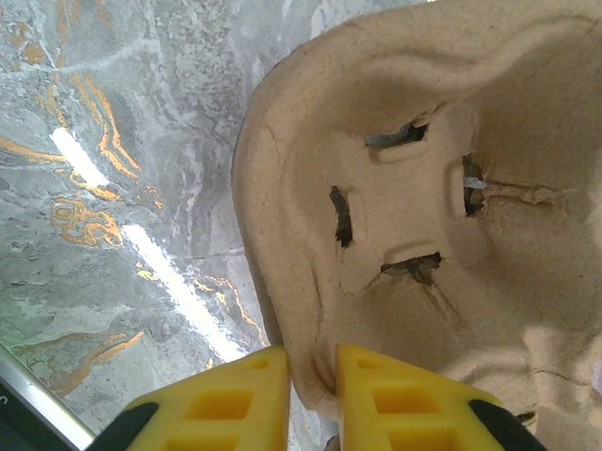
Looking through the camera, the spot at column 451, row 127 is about 12 cm away.
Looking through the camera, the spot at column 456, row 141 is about 12 cm away.
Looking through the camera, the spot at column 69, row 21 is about 11 cm away.
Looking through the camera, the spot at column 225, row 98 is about 12 cm away.
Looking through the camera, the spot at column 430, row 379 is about 7 cm away.
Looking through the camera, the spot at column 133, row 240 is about 13 cm away.
